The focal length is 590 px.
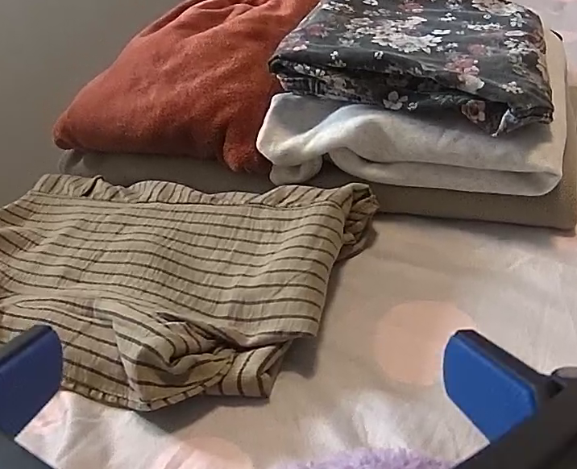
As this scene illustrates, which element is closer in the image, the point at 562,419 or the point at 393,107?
the point at 562,419

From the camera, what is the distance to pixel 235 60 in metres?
0.537

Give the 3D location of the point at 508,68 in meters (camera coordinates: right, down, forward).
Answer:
(0.164, -0.120, 0.412)

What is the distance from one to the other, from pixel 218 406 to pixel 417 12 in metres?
0.400

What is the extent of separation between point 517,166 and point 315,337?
189 millimetres

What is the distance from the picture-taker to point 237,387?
1.128 ft

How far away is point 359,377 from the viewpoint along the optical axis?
35.2 centimetres

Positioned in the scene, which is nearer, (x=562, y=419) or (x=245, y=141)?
(x=562, y=419)

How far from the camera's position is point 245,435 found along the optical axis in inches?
12.92

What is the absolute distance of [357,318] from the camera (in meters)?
0.397

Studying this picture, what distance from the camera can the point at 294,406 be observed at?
34.1cm

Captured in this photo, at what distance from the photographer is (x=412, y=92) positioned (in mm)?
441

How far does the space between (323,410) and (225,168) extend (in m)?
0.260

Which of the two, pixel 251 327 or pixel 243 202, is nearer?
pixel 251 327

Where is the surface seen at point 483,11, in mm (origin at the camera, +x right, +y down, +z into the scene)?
(191, -211, 528)

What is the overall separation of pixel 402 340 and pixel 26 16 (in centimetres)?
130.0

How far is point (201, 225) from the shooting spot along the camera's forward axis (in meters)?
0.444

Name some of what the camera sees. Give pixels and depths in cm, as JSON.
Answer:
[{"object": "beige striped garment", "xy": [146, 284], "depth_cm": 40.5}, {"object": "dark floral folded garment", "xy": [420, 43], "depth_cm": 47.1}, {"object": "white folded garment", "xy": [420, 147], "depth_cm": 43.8}, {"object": "rust-orange folded garment", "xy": [178, 83], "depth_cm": 54.1}]
